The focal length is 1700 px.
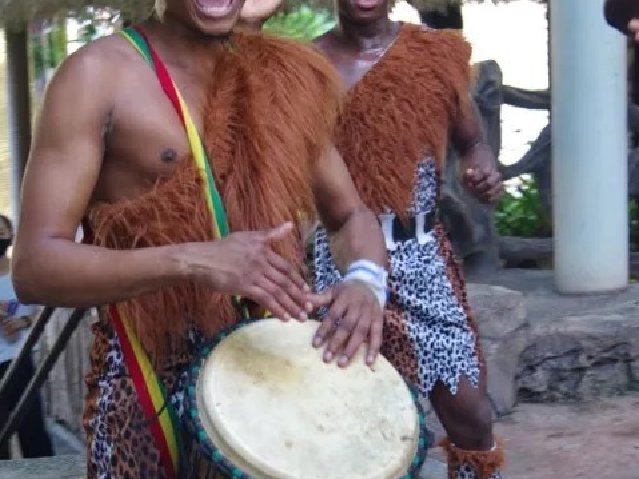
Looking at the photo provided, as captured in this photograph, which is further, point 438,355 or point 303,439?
point 438,355

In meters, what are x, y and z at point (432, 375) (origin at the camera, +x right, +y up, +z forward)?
(0.35, -0.43, 5.32)

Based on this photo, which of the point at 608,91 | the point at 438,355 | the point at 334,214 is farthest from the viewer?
the point at 608,91

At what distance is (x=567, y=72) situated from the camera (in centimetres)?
902

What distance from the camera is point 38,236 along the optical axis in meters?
3.32

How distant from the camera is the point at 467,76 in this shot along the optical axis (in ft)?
18.4

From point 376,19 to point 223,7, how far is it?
194cm

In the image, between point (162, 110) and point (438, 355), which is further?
point (438, 355)

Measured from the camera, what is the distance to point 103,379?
11.5ft

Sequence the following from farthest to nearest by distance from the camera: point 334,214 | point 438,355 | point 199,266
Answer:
point 438,355, point 334,214, point 199,266

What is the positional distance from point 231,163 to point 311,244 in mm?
2989

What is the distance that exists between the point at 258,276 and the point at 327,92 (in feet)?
2.23

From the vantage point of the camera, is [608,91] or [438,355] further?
[608,91]

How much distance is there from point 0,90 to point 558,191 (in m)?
12.2

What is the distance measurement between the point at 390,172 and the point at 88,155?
2.02 metres

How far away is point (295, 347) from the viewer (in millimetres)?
3359

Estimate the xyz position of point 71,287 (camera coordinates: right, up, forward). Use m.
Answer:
(-0.47, -0.09, 3.26)

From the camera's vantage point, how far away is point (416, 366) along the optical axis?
530 cm

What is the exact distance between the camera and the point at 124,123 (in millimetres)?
3439

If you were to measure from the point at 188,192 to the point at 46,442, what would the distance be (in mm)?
6810

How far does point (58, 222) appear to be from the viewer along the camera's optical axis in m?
3.34

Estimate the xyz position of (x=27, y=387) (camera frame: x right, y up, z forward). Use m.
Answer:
(-1.55, -0.79, 9.22)

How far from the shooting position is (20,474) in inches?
319
